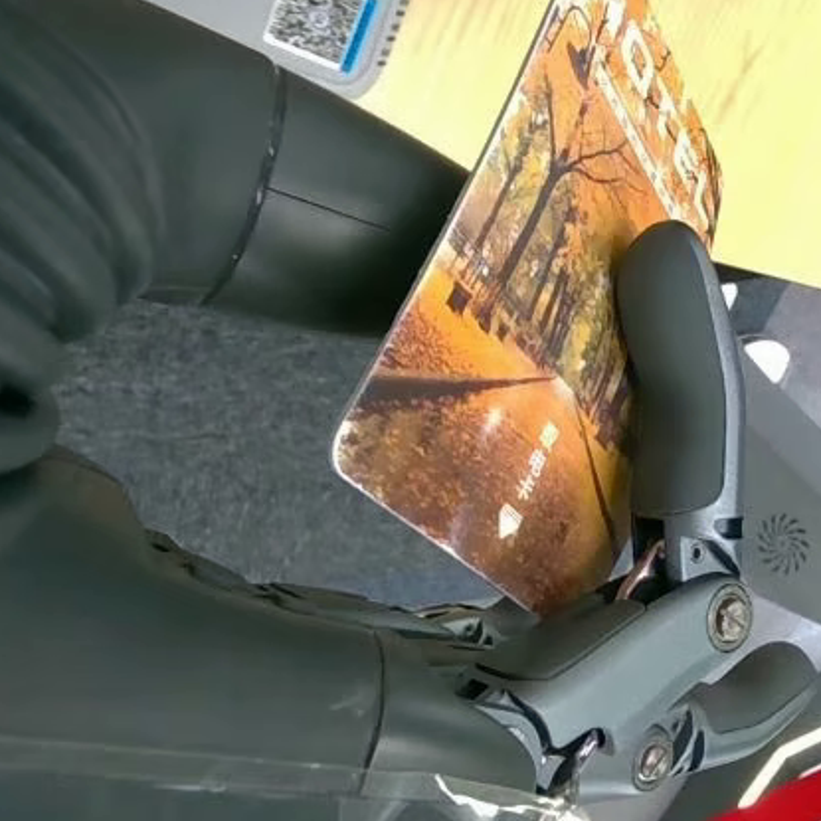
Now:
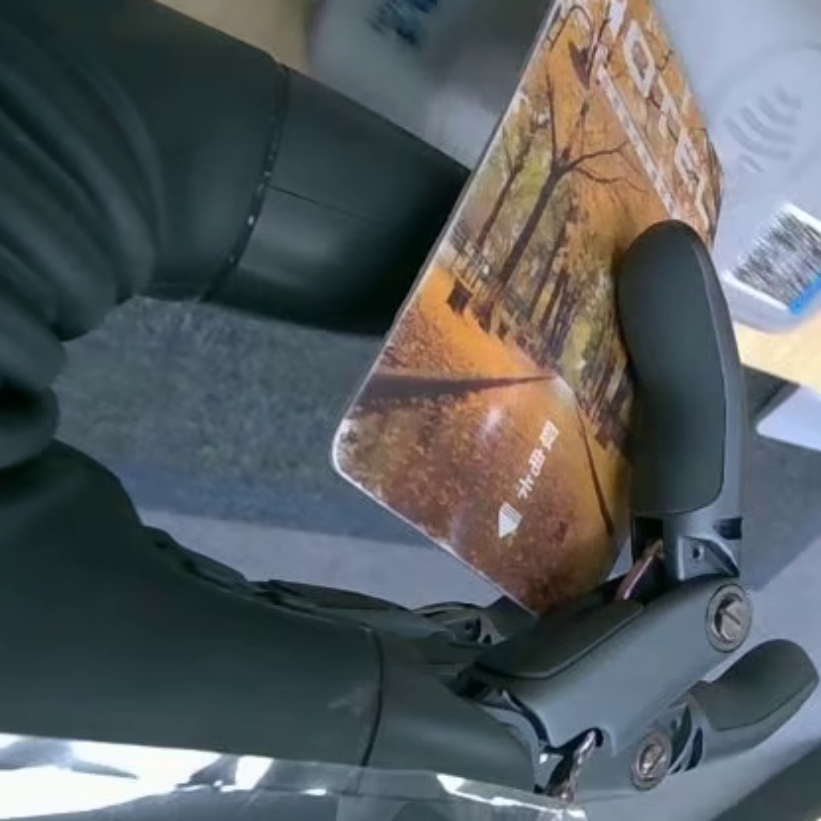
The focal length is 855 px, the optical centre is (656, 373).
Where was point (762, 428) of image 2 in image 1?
hidden
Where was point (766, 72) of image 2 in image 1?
out of view
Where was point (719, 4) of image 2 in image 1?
out of view
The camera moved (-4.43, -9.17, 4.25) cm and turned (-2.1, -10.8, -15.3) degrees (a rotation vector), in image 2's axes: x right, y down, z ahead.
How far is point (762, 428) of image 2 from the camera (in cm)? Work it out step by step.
Same point in image 1: hidden, so can't triangulate
Estimated depth ≈ 150.9 cm
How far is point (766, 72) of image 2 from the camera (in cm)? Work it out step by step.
Same point in image 1: out of view, so can't triangulate
Estimated depth ≈ 15.1 cm
